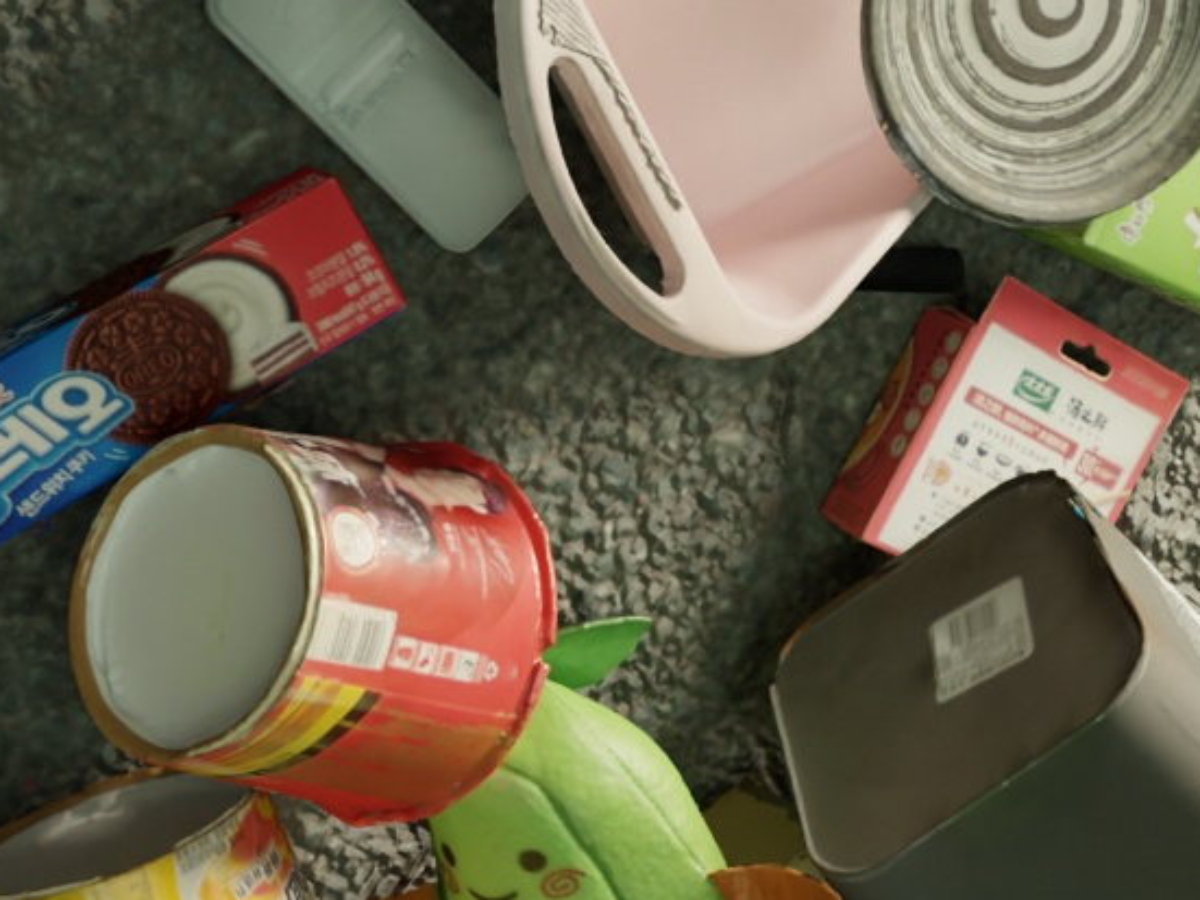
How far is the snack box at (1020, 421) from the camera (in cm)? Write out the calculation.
Edge pixels: (1030, 288), (883, 554)
True size ≈ 13.2 cm
Size in pixels = √((1030 − 883)² + (554 − 288)²) = 304 px
Focal length ≈ 2000 px
Depth = focal length × true size ÷ size in pixels = 2000 × 13.2 ÷ 304 = 86.8 cm
